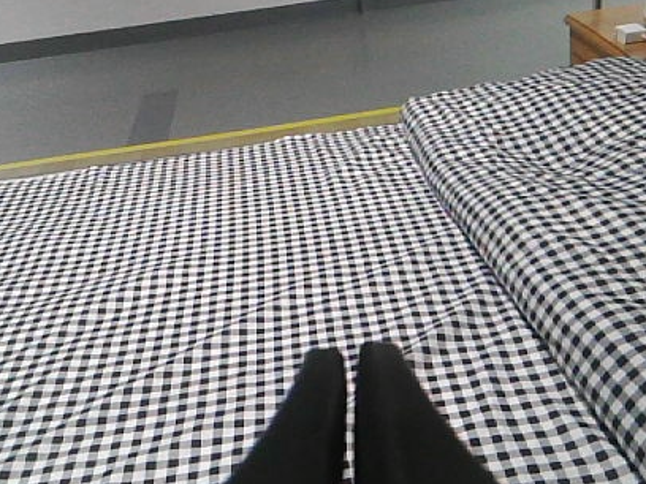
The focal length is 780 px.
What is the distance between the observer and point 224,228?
120.8 cm

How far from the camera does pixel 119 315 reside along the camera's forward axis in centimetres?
102.8

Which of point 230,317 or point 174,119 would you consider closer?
point 230,317

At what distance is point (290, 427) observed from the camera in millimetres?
93

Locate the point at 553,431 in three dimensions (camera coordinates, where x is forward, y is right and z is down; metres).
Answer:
(0.735, 0.215, 0.176)

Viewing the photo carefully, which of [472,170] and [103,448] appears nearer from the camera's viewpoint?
[103,448]

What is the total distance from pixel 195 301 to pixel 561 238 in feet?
1.53

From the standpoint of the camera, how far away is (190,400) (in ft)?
2.80

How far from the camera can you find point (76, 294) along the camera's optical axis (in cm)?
109.2

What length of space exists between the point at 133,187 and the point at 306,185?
1.066 feet

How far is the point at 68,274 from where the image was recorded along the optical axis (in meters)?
1.15

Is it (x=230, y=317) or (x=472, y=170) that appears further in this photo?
(x=472, y=170)

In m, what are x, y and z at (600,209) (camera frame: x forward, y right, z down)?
(0.946, 0.339, -0.039)

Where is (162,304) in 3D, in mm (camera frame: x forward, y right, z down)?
(1038, -209, 81)

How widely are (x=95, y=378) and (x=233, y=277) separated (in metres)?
0.24

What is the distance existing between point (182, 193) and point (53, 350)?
0.44 metres

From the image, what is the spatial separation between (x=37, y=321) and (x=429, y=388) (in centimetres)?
53.1

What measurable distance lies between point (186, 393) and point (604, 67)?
966 millimetres

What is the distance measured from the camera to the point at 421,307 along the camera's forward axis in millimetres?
947

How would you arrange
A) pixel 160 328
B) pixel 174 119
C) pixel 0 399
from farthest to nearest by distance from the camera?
pixel 174 119 → pixel 160 328 → pixel 0 399

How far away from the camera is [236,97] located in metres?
3.53

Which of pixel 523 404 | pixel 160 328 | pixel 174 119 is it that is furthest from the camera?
pixel 174 119

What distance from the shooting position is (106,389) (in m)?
0.89
